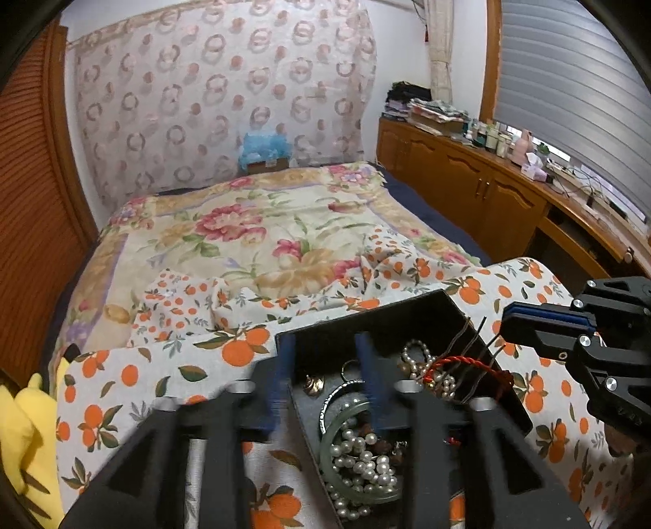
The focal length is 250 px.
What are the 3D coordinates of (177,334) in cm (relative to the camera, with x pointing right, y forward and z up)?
(-32.9, 47.8, -12.8)

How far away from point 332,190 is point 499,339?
3.335 ft

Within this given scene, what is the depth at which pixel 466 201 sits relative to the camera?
4.251 feet

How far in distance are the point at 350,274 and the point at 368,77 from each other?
182.4 cm

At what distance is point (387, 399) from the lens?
0.244ft

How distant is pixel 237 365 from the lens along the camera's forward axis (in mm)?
185

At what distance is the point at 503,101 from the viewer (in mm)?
1109

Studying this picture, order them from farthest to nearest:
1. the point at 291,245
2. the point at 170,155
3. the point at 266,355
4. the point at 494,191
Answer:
the point at 170,155 > the point at 494,191 > the point at 291,245 > the point at 266,355

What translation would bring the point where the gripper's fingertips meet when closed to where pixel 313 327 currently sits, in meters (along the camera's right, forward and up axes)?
(-0.007, 0.019, 0.004)

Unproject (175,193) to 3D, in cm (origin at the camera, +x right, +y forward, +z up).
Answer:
(-76.4, 106.1, 42.5)

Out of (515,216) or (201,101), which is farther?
(201,101)

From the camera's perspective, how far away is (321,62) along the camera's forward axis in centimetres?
134.4

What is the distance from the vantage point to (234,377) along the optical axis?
177 millimetres

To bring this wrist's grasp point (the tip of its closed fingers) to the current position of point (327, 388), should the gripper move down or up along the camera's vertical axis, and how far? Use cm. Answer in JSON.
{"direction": "down", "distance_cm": 4.9}

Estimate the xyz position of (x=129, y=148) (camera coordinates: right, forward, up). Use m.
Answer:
(-1.426, 1.219, 0.936)

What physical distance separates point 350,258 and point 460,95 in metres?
1.810

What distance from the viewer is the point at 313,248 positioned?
760 mm

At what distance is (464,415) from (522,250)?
1.388m

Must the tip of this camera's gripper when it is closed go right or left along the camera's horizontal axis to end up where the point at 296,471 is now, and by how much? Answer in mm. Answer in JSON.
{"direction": "left", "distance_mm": 19}

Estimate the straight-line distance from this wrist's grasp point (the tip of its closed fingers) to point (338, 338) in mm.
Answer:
33

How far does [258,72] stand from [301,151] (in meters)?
0.743

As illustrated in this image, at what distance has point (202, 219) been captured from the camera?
91.0 centimetres

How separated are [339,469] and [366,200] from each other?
1038 mm

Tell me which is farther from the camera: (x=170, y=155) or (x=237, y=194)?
(x=170, y=155)

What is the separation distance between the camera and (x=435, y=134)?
1.364 metres

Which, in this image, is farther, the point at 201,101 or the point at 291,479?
the point at 201,101

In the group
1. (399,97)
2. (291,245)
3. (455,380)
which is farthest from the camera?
(399,97)
